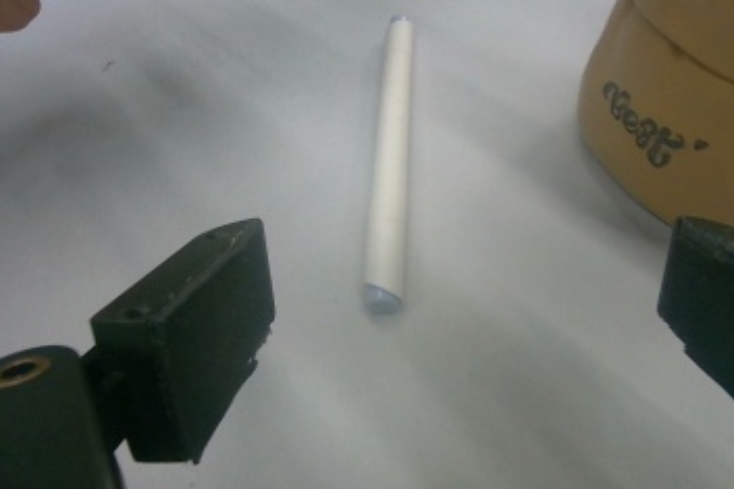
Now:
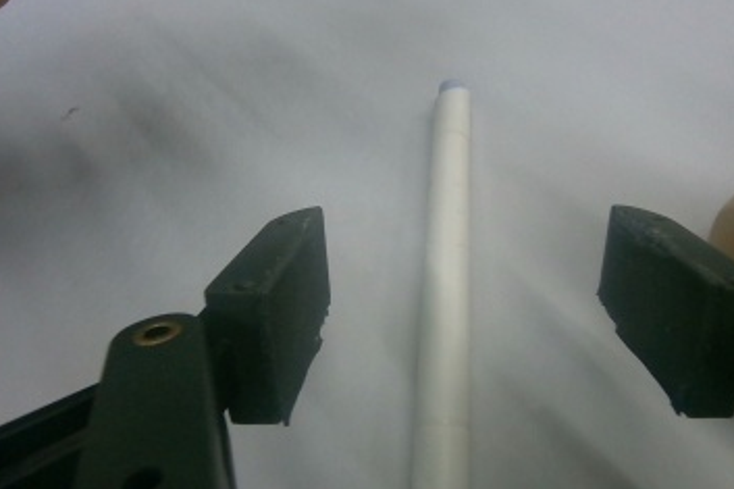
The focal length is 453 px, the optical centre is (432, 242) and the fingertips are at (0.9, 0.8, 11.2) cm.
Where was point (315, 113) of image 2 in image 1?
[292, 57]
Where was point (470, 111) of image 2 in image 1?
[413, 39]
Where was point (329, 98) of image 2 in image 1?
[304, 45]
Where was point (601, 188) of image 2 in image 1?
[531, 98]
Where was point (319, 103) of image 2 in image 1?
[296, 49]
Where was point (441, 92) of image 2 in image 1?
[390, 25]
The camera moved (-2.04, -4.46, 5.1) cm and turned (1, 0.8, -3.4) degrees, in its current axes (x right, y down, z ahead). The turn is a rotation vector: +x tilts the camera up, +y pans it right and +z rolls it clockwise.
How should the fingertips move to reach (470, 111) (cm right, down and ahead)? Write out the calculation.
In image 1: (413, 39)
Lens distortion: small
Corrected for the turn = (413, 39) rotated by (-1, -0.8, 3.4) degrees = (419, 47)
Shift in y = 47 - 111 = -64 px
Pixels from centre = 47 - 242 = -195 px
Depth = (focal length * move down - pixels from centre * move ahead) / shift = (453 * (-4.46) - (-195) * 5.1) / (-64) = (-2020.38 - (-994.5)) / (-64) = -1025.88 / (-64) = 16.0 cm
Right of the camera = (x - centre x) * depth / focal length = (470 - 432) * 16.0 / 453 = 1.3 cm
Down from the camera = (y - centre y) * depth / focal length = (111 - 242) * 16.0 / 453 = -4.6 cm
From the fingertips = (right, down, depth) - fingertips = (1.3, -4.6, 16.0) - (0.9, 0.8, 11.2) = (0.4, -5.4, 4.8) cm
If I closed now, would that point be between the fingertips? no
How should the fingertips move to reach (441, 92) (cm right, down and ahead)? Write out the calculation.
In image 1: (390, 25)
Lens distortion: small
Corrected for the turn = (390, 25) rotated by (-1, -0.8, 3.4) degrees = (397, 32)
Shift in y = 32 - 92 = -60 px
Pixels from centre = 32 - 242 = -210 px
Depth = (focal length * move down - pixels from centre * move ahead) / shift = (453 * (-4.46) - (-210) * 5.1) / (-60) = (-2020.38 - (-1071)) / (-60) = -949.38 / (-60) = 15.8 cm
Right of the camera = (x - centre x) * depth / focal length = (441 - 432) * 15.8 / 453 = 0.3 cm
Down from the camera = (y - centre y) * depth / focal length = (92 - 242) * 15.8 / 453 = -5.2 cm
From the fingertips = (right, down, depth) - fingertips = (0.3, -5.2, 15.8) - (0.9, 0.8, 11.2) = (-0.6, -6.0, 4.6) cm
If I closed now, would that point be between the fingertips? no
